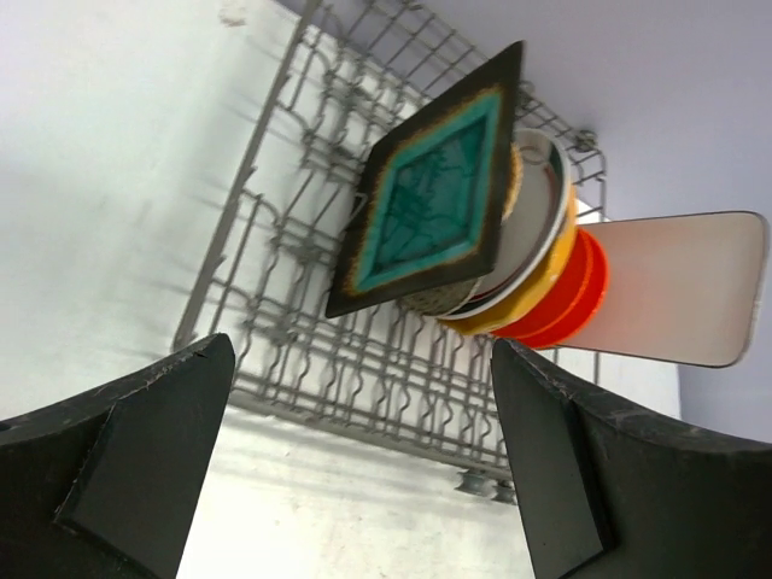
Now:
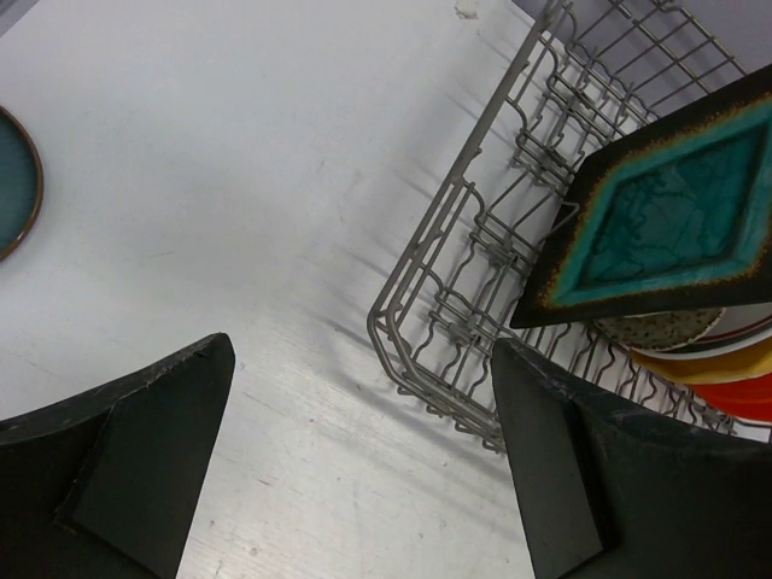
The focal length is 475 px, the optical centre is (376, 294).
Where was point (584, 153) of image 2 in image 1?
[369, 143]
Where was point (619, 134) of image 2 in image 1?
[399, 120]
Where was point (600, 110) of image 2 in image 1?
[378, 100]
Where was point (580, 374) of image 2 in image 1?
[397, 343]
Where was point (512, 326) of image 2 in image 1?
[327, 316]
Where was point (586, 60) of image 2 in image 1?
[360, 54]
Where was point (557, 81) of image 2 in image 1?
[334, 78]
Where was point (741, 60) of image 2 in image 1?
[482, 48]
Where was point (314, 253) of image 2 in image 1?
[114, 291]
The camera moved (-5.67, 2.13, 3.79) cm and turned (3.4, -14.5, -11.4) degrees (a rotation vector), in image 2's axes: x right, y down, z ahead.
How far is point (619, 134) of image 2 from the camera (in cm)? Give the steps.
In image 1: (399, 120)
Lens distortion: small
With the camera's turn undone = (399, 120) rotated by (-3.4, 14.5, 11.4) degrees = (554, 163)
Disparity in x = 554 − 619 = -65 px
Pixels from centre = 554 − 376 = 178 px
Depth = (focal length × move right − pixels from centre × move ahead) / disparity = (475 × (-5.67) − 178 × 3.79) / (-65) = (-2693.25 − 674.62) / (-65) = -3367.87 / (-65) = 51.8 cm
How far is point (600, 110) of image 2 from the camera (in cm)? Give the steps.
In image 1: (378, 100)
Lens distortion: small
With the camera's turn undone = (378, 100) rotated by (-3.4, 14.5, 11.4) degrees = (536, 141)
Disparity in x = 536 − 600 = -64 px
Pixels from centre = 536 − 376 = 160 px
Depth = (focal length × move right − pixels from centre × move ahead) / disparity = (475 × (-5.67) − 160 × 3.79) / (-64) = (-2693.25 − 606.4) / (-64) = -3299.65 / (-64) = 51.6 cm
